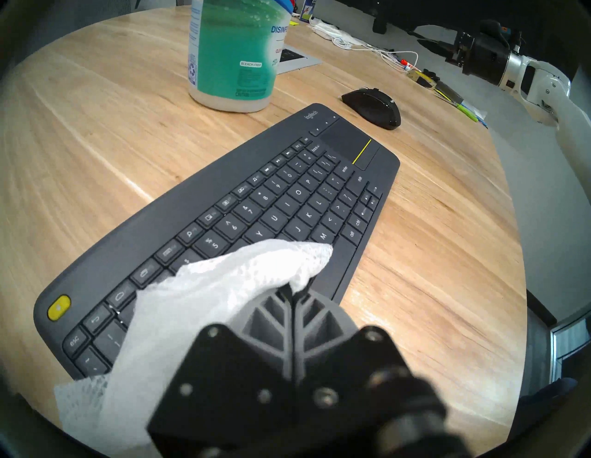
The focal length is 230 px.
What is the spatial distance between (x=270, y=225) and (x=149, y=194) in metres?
0.099

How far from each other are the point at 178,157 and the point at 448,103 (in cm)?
89.6

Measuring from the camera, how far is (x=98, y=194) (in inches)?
5.92

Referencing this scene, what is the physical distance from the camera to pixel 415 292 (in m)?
0.183

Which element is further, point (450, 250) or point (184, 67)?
point (184, 67)

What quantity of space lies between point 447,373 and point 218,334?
7.01 inches

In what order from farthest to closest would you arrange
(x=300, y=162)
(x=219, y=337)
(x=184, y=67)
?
1. (x=184, y=67)
2. (x=300, y=162)
3. (x=219, y=337)

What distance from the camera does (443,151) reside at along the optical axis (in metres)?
0.385

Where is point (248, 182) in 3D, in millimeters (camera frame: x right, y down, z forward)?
(-35, -35, 173)

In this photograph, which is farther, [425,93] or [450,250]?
[425,93]

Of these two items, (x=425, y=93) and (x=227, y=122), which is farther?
(x=425, y=93)

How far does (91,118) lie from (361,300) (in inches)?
12.39

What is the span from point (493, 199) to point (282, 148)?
0.383m

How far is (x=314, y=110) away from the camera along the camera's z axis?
27.5 centimetres

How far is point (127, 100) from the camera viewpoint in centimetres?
22.2

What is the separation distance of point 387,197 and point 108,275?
10.08 inches

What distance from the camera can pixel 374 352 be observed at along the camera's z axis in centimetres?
6.6

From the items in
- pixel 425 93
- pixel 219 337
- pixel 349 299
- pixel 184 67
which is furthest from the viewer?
pixel 425 93

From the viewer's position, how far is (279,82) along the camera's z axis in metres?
0.346

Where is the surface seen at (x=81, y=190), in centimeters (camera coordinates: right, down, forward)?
(-16.5, -2.9, 14.8)

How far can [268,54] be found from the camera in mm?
213

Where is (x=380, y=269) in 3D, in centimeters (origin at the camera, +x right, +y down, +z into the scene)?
(7.3, 3.5, 18.6)

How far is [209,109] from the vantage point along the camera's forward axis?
0.249 m
